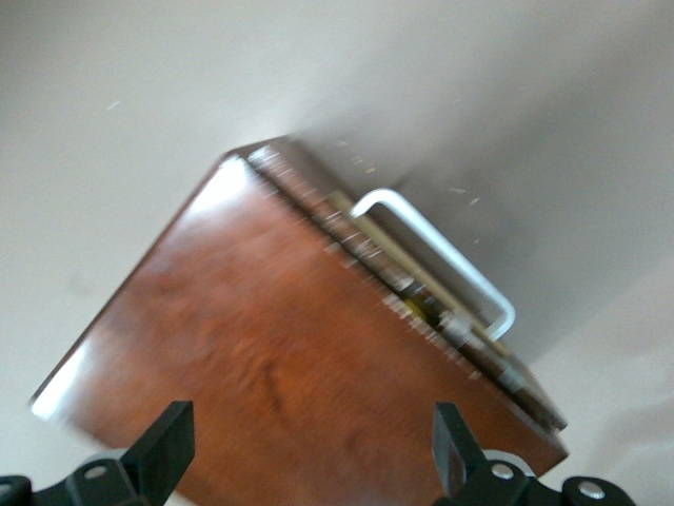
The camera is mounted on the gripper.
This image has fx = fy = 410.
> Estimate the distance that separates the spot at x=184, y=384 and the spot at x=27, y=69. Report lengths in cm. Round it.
They're about 39 centimeters apart.
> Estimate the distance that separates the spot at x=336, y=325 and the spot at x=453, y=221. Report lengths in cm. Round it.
They're about 25 centimeters apart.
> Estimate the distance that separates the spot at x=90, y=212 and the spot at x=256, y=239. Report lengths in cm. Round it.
They're about 33 centimeters apart.
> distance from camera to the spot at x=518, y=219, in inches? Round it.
19 inches.
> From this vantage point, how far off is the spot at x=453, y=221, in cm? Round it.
Maybe 47 centimeters.
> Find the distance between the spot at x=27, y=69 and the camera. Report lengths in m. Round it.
Depth: 0.43 meters.
